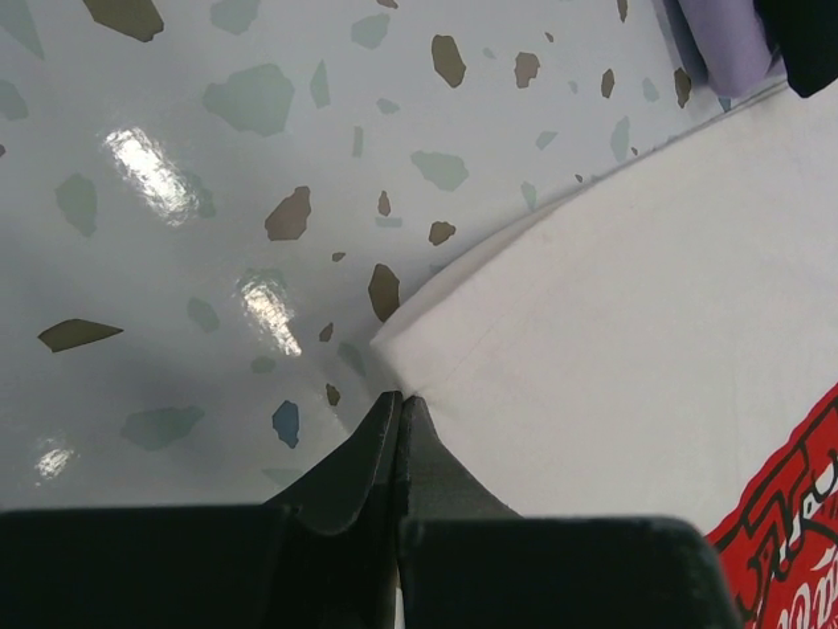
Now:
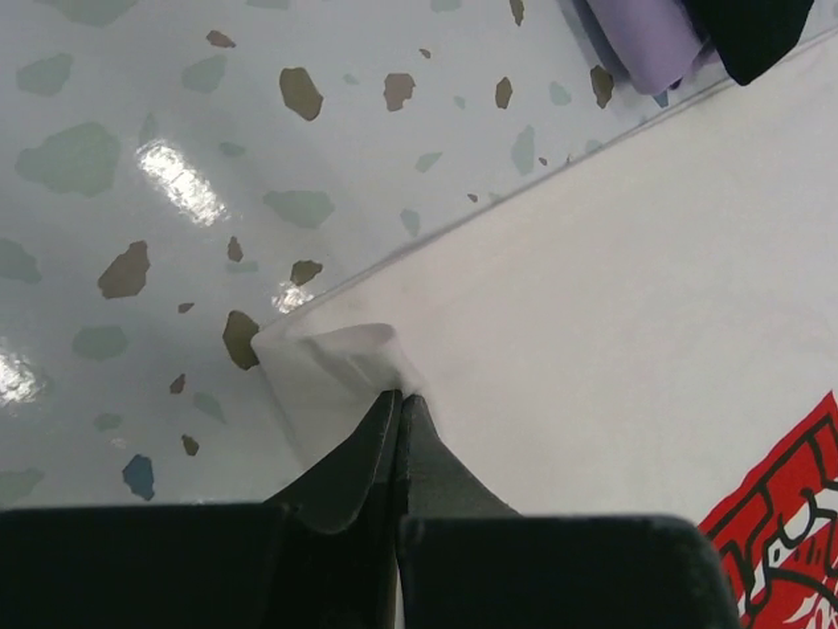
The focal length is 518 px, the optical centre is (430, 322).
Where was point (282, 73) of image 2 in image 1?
[434, 39]
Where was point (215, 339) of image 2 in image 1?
[361, 290]
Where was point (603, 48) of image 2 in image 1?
[687, 51]
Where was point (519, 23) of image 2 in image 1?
[623, 20]
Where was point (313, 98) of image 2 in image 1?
[457, 67]
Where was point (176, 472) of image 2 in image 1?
[319, 420]
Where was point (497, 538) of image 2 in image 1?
on the gripper
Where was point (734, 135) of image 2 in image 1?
[777, 145]
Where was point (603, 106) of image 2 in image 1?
[682, 106]
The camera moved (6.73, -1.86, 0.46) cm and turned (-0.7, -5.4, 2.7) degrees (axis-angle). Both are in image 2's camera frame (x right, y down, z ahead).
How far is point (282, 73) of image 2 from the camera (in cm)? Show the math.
Match in image 1: (434, 39)
Lens distortion: small
Corrected for the turn = (434, 39) rotated by (0.7, 5.4, -2.7) degrees = (470, 29)
Parallax in x = 470 - 282 = 188 px
Pixels from centre = 470 - 430 = 40 px
Depth = (focal length * move right - pixels from centre * move ahead) / parallax = (518 * 6.73 - 40 * 0.46) / 188 = (3486.14 - 18.4) / 188 = 3467.74 / 188 = 18.4 cm
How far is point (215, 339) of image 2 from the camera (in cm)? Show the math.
Match in image 1: (361, 290)
Lens distortion: small
Corrected for the turn = (361, 290) rotated by (0.7, 5.4, -2.7) degrees = (409, 286)
Parallax in x = 409 - 215 = 194 px
Pixels from centre = 409 - 430 = -21 px
Depth = (focal length * move right - pixels from centre * move ahead) / parallax = (518 * 6.73 - (-21) * 0.46) / 194 = (3486.14 - (-9.66)) / 194 = 3495.8 / 194 = 18.0 cm
